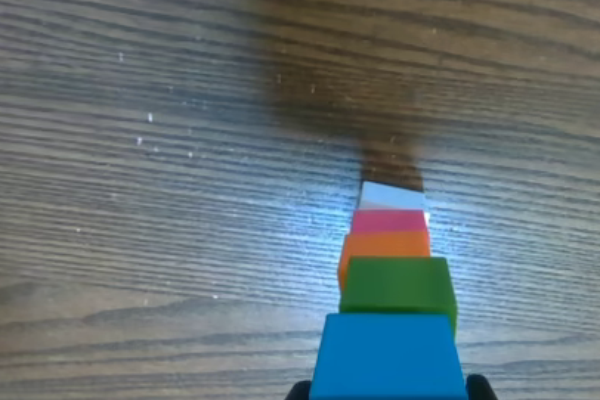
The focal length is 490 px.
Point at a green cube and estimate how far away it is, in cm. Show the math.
Pixel: (395, 285)
Endpoints: (346, 276), (454, 296)
Span in the image = √((454 − 346)² + (296 − 276)²) = 110 px
True span ≈ 2.6 cm
Depth = focal length × true span ÷ span in the image = 490 × 2.6 ÷ 110 = 11.6 cm
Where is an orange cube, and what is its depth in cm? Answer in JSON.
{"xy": [371, 244], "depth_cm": 14.3}
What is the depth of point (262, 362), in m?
0.23
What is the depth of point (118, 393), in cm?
24.4
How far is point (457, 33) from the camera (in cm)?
17.6
